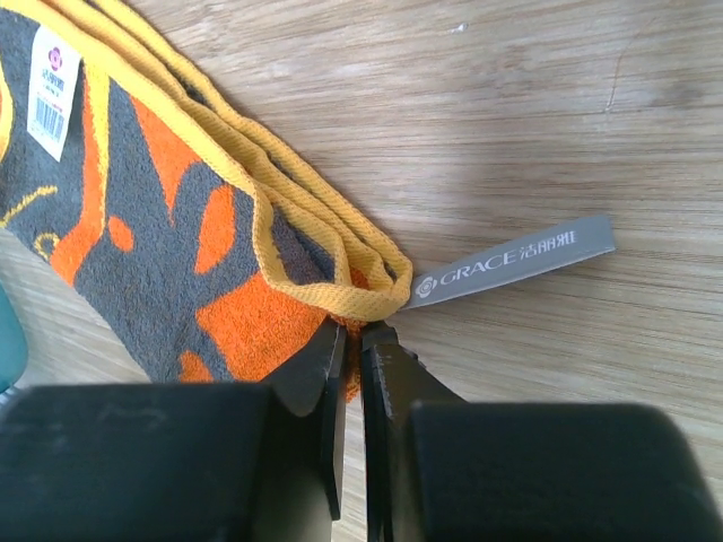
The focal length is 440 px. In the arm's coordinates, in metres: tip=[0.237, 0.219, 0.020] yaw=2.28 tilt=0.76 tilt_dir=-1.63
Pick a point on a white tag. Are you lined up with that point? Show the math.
White tag: at (53, 61)
Where the gripper would land if lowered vertically: (370, 313)
Offset right in the image ≈ -0.149 m
Offset up in the image ≈ 0.084 m
Image right, in the arm's axes = (cos(yaw), sin(yaw)) = (cos(2.28), sin(2.28)) = (-0.651, 0.759)
Image up, in the arm's axes = (-sin(yaw), cos(yaw)) = (-0.759, -0.651)
Move = offset right · image right + offset up · image up = -0.149 · (-0.651, 0.759) + 0.084 · (-0.759, -0.651) = (0.033, -0.168) m
Target = tip + move = (0.237, 0.219) + (0.033, -0.168) = (0.270, 0.051) m
Length of the move = √(0.033² + (-0.168)²) = 0.171 m
Lined up (within 0.02 m)? 0.171 ≥ 0.02, so no
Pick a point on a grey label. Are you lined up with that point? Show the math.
Grey label: at (568, 243)
Where the gripper would land if lowered vertically: (370, 313)
Offset right in the image ≈ 0.060 m
Offset up in the image ≈ 0.038 m
Image right, in the arm's axes = (cos(yaw), sin(yaw)) = (cos(2.28), sin(2.28)) = (-0.651, 0.759)
Image up, in the arm's axes = (-sin(yaw), cos(yaw)) = (-0.759, -0.651)
Move = offset right · image right + offset up · image up = 0.060 · (-0.651, 0.759) + 0.038 · (-0.759, -0.651) = (-0.068, 0.021) m
Target = tip + move = (0.237, 0.219) + (-0.068, 0.021) = (0.169, 0.240) m
Length of the move = √((-0.068)² + 0.021²) = 0.071 m
Lined up (within 0.02 m)? 0.071 ≥ 0.02, so no
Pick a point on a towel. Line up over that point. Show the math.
Towel: at (205, 239)
Where the gripper would land if lowered vertically: (370, 313)
Offset right in the image ≈ -0.066 m
Offset up in the image ≈ 0.018 m
Image right, in the arm's axes = (cos(yaw), sin(yaw)) = (cos(2.28), sin(2.28)) = (-0.651, 0.759)
Image up, in the arm's axes = (-sin(yaw), cos(yaw)) = (-0.759, -0.651)
Move = offset right · image right + offset up · image up = -0.066 · (-0.651, 0.759) + 0.018 · (-0.759, -0.651) = (0.029, -0.062) m
Target = tip + move = (0.237, 0.219) + (0.029, -0.062) = (0.266, 0.157) m
Length of the move = √(0.029² + (-0.062)²) = 0.068 m
Already lined up (within 0.02 m)? 0.068 ≥ 0.02, so no
